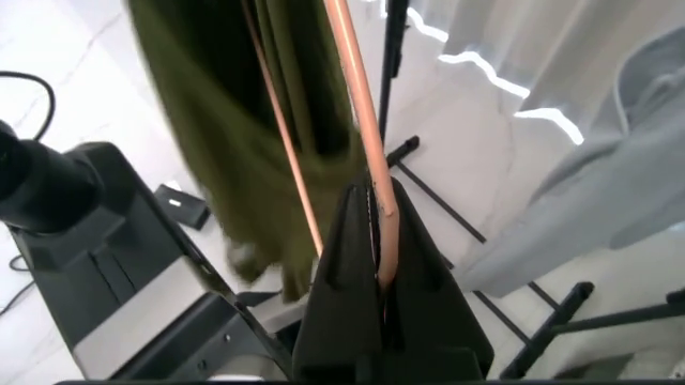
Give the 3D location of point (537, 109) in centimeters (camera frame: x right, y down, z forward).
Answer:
(75.3, -31.3, 131.5)

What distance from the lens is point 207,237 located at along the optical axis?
1123 mm

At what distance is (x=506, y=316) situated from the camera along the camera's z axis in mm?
1016

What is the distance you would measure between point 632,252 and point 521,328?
0.454 meters

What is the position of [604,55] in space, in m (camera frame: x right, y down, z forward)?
(0.808, -0.419, 1.051)

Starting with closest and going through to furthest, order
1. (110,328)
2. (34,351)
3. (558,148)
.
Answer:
1. (110,328)
2. (34,351)
3. (558,148)

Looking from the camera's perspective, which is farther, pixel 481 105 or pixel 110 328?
pixel 481 105

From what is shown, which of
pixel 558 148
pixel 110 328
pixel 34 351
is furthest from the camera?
pixel 558 148

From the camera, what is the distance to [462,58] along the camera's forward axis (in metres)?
1.471

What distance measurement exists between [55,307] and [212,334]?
0.171 metres

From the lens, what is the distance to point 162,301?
343 mm

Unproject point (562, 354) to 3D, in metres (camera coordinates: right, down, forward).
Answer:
(0.624, 0.461, 0.963)

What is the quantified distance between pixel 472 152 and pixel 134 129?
4.183 ft

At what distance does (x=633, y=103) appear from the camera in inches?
12.82

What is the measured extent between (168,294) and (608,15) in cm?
128.4

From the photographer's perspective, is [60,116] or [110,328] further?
[60,116]

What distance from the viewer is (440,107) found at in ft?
4.524

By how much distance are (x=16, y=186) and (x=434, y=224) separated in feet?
3.423

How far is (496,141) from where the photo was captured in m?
1.295

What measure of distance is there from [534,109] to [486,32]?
0.360m

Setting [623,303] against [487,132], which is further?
[487,132]

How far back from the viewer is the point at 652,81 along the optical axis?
310 millimetres

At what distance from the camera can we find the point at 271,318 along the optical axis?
0.797m
